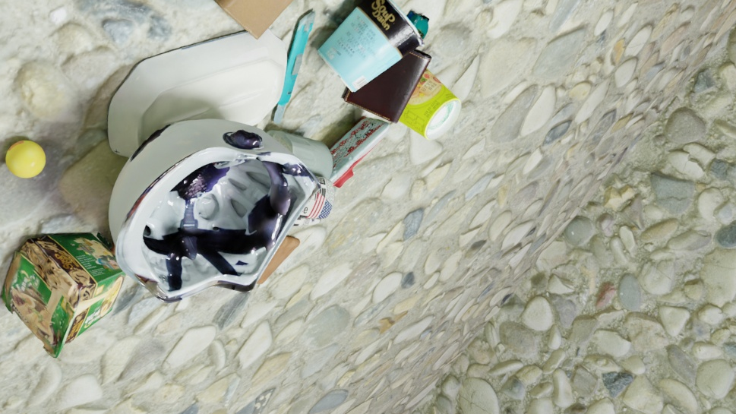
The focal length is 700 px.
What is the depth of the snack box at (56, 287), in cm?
88.3
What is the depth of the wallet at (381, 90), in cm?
107.0
